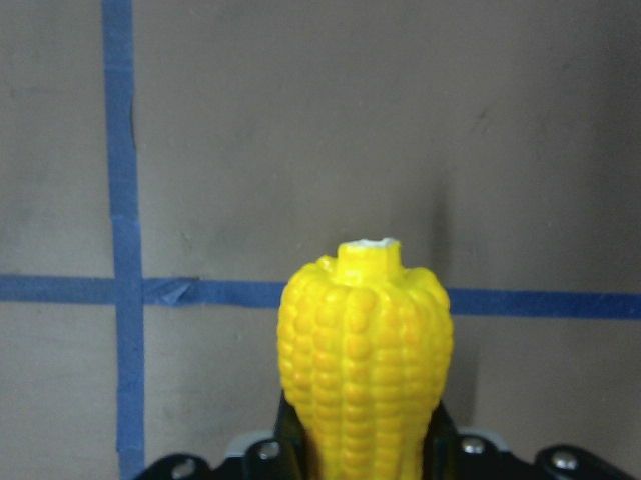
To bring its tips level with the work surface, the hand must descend 15 mm.
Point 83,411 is 0 mm above the work surface.
